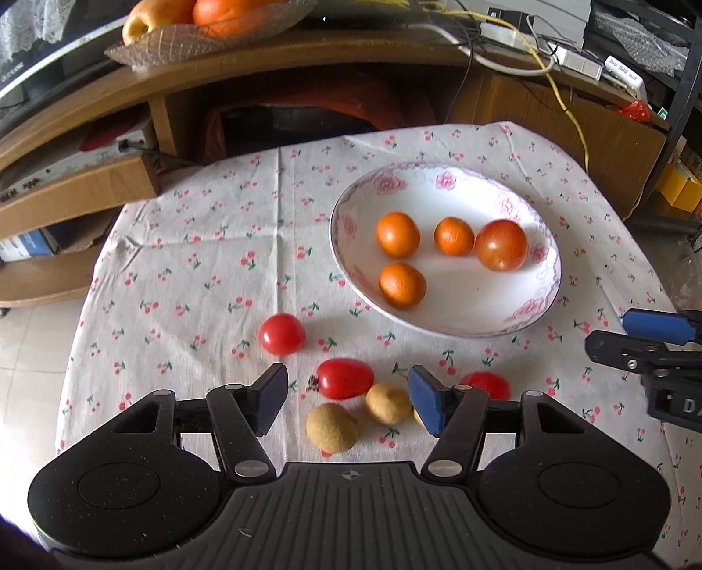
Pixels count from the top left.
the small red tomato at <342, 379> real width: 3.3 centimetres
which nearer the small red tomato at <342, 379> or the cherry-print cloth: The small red tomato
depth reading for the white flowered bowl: 23.0 centimetres
